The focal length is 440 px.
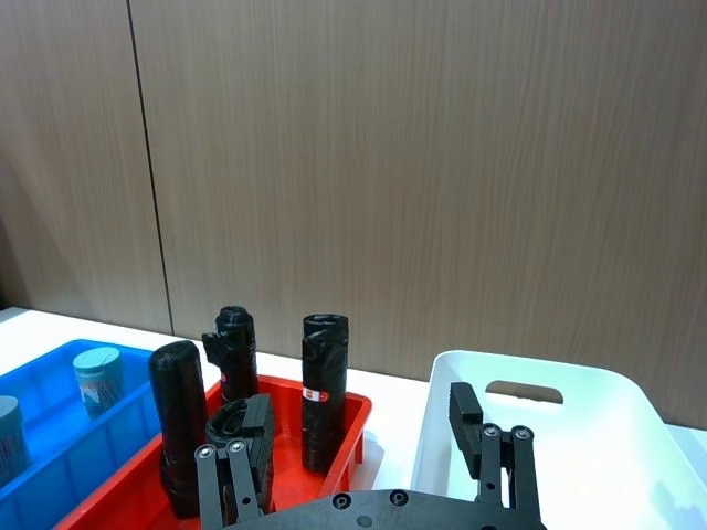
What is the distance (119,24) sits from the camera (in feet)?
1.96

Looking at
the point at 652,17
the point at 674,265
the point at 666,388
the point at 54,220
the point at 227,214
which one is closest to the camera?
the point at 652,17

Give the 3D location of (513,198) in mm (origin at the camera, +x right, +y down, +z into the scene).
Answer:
(191, -80, 514)

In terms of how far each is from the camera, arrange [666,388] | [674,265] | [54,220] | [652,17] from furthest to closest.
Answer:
[54,220], [666,388], [674,265], [652,17]

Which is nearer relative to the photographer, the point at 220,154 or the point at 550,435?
the point at 550,435

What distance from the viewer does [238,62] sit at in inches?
22.37

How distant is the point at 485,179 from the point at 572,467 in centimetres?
32.9

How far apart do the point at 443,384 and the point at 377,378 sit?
0.18 metres

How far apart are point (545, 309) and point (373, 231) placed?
23.8 centimetres

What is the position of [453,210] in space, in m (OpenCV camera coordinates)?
(0.127, -0.069, 0.540)

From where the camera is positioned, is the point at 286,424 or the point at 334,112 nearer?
the point at 286,424

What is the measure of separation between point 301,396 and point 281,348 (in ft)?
0.69

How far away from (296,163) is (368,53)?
0.17 meters

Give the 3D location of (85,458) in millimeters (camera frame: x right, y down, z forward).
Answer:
(-252, 183, 408)

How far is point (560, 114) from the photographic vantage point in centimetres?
47.2

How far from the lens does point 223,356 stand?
443 mm

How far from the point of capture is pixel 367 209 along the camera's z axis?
57.4 centimetres

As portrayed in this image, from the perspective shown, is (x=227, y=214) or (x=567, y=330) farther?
(x=227, y=214)

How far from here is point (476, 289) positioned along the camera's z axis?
56.2cm

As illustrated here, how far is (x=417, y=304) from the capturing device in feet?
1.94

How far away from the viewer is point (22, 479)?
0.35 m

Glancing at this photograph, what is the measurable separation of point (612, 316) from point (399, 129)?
34.2cm

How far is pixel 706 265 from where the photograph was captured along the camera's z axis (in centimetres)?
47.3
